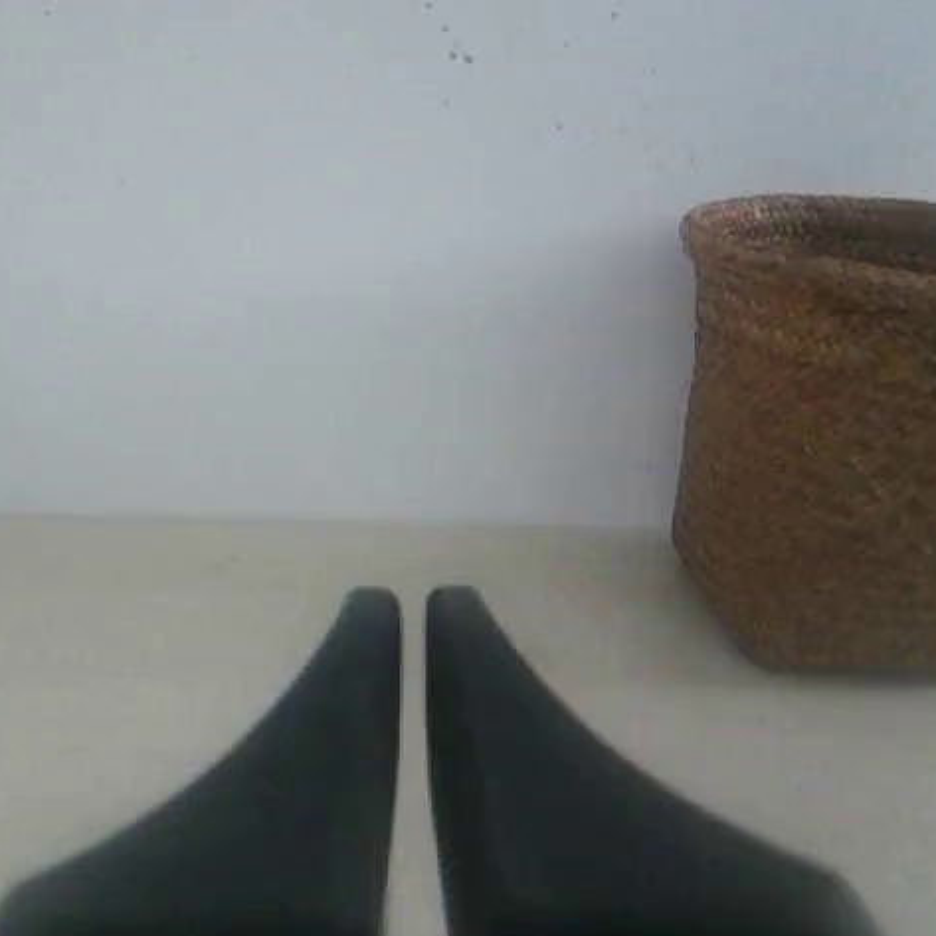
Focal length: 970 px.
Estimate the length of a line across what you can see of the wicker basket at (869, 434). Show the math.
Physical span ≈ 30.1 cm
Opposite edges: (860, 673), (873, 198)
Span in the image = √((873 - 860)² + (673 - 198)²) = 475 px
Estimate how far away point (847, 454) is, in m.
0.485
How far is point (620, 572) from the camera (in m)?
0.647
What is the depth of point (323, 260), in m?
0.638
